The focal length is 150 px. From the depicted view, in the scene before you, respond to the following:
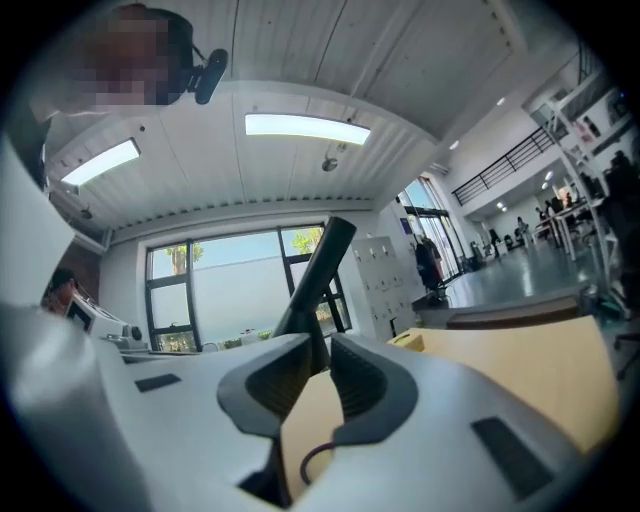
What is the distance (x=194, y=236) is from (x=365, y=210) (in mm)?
3419

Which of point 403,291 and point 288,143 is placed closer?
point 288,143

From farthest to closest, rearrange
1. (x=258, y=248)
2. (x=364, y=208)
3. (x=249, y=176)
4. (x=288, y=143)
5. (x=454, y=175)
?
(x=454, y=175) > (x=364, y=208) > (x=258, y=248) > (x=249, y=176) > (x=288, y=143)

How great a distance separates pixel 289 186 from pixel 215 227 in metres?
1.374

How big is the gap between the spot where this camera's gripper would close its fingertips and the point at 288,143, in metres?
2.017

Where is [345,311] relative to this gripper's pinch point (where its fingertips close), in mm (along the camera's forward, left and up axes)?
(2613, -454, -918)

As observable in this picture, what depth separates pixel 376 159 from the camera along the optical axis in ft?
6.751

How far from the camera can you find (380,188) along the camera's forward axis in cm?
289.0

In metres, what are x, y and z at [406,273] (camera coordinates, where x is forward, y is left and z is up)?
(3.098, -1.876, -0.317)

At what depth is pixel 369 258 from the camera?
2.287 metres

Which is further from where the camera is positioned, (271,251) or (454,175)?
(454,175)

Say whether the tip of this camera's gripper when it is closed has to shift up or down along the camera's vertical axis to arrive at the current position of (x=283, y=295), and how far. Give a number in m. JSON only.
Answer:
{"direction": "down", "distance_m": 0.565}

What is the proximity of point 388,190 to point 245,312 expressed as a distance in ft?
11.363

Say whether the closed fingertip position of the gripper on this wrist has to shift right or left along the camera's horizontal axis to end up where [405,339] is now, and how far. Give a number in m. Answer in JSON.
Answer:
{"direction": "right", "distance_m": 0.403}

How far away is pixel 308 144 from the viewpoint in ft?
5.219

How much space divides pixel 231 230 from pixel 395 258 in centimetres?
289.1

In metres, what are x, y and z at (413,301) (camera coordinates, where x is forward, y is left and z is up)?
(2.942, -1.991, -0.916)

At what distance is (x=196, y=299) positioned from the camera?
201.0 centimetres

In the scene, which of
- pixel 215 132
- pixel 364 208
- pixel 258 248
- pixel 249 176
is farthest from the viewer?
pixel 364 208

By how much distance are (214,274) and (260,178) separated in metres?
1.699

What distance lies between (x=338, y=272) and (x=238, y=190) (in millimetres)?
2169

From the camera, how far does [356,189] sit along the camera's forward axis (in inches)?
108.93

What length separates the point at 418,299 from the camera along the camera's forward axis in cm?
299.1

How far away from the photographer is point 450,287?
3210 mm

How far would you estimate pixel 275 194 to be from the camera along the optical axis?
7.685 ft

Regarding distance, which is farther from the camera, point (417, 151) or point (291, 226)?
point (291, 226)

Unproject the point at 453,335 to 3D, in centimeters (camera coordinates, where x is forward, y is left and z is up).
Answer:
(57.8, -67.0, -38.7)
